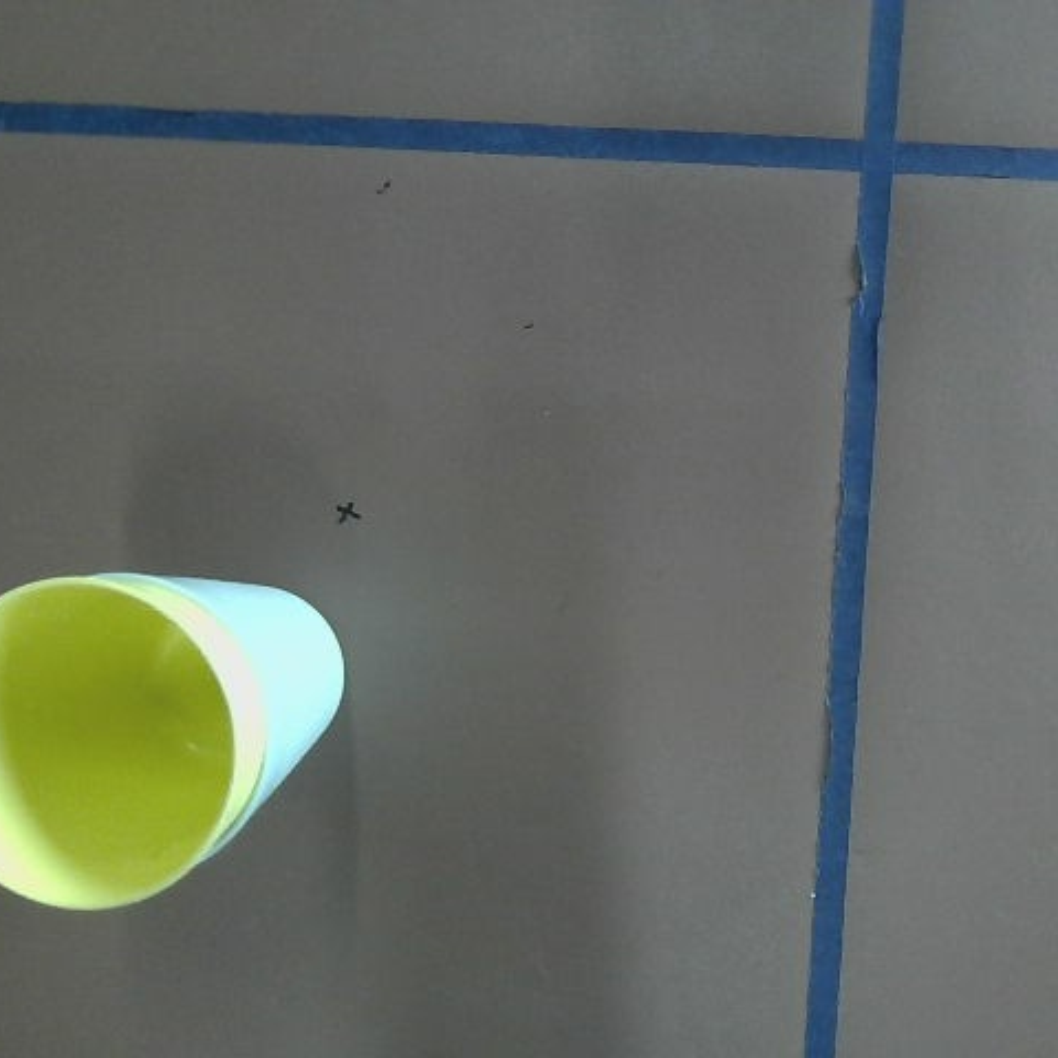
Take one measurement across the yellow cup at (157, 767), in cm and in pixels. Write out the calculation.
Physical size ≈ 7.6 cm
Edges: (157, 576), (157, 893)
Size in the image = 893 - 576 = 317 px
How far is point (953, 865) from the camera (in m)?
0.335
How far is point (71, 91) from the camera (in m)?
0.332
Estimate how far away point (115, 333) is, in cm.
33.4
